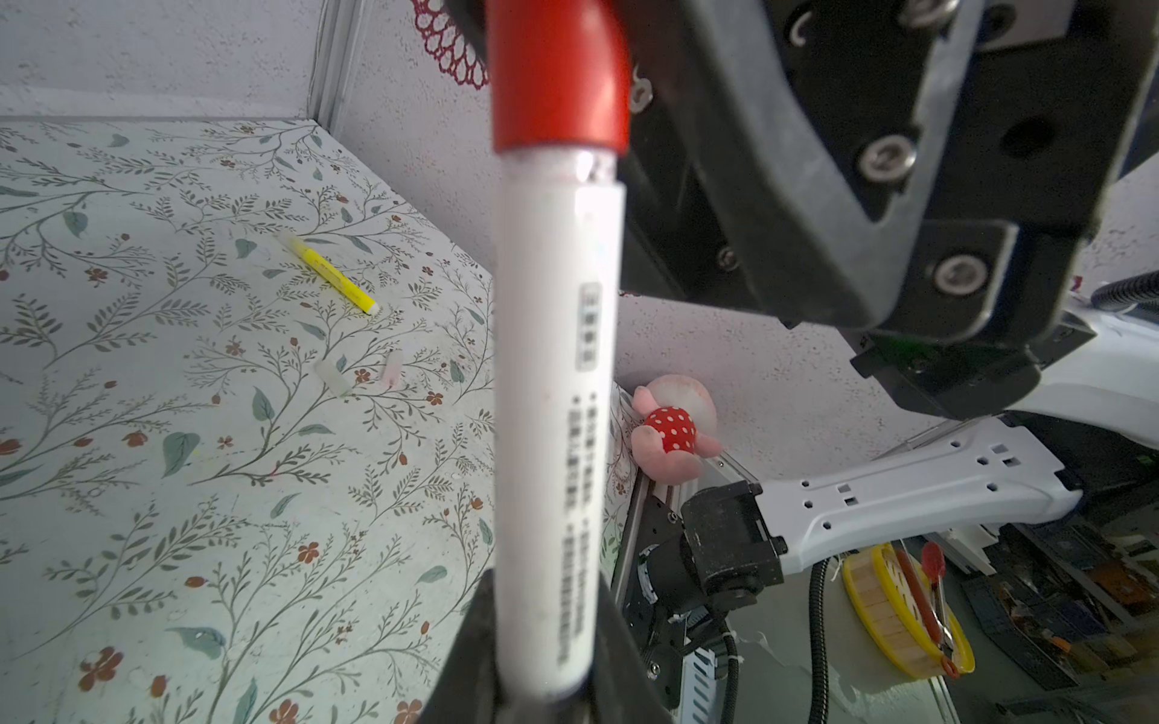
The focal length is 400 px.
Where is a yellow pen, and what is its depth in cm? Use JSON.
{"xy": [295, 245], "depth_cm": 46.3}
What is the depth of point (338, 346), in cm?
41.7
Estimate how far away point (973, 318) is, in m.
0.069
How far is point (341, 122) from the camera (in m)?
0.696
